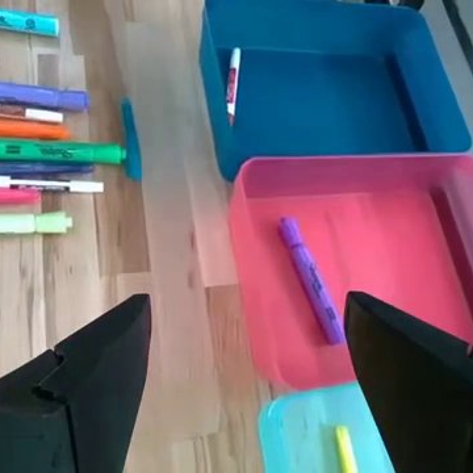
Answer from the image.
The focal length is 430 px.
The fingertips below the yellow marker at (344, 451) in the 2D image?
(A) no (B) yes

A

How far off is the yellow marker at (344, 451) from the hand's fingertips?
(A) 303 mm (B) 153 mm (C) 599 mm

A

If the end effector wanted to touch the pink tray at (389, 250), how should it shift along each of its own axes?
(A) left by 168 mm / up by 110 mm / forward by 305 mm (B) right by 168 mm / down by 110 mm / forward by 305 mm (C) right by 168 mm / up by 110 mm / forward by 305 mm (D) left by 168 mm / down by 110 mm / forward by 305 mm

B

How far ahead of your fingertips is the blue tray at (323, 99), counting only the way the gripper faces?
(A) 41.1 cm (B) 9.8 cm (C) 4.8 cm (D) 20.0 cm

A

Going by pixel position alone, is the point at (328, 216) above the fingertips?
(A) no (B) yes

B

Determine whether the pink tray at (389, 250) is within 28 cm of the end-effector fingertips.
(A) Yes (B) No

B

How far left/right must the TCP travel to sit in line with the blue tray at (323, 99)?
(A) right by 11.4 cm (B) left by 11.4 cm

A

